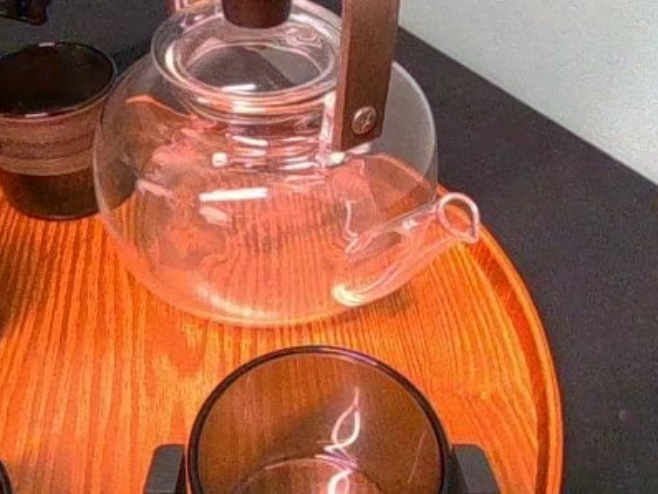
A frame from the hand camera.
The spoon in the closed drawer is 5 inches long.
(1) Checking: how far is the teapot at pixel <261, 178> from my camera right now?
Solution: 22.5 cm
(2) Which one is more in the foreground, point <622, 388> or point <449, 217>?
Solution: Point <449, 217>
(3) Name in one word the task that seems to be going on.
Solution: Grasping
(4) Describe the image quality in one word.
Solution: Grainy
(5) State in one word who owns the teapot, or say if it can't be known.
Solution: Unknown
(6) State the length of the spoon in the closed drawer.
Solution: The spoon in the closed drawer is 5 inches long.
(7) Depth estimate for the tray at pixel <491, 342>, please.
Solution: 26.5 cm
